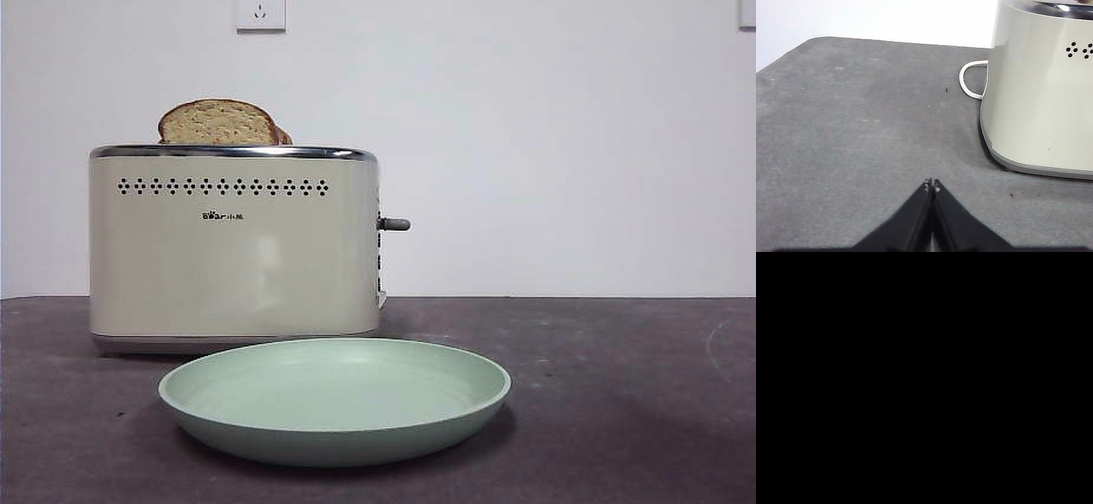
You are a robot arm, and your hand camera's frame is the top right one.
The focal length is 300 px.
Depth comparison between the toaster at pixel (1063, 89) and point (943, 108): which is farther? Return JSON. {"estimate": "point (943, 108)"}
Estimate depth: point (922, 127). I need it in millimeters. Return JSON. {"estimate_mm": 414}
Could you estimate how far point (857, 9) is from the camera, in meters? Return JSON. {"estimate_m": 0.733}
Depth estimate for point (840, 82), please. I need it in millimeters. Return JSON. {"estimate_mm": 534}
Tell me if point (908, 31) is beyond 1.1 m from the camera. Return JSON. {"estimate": false}
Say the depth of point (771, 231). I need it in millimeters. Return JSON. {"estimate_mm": 260}
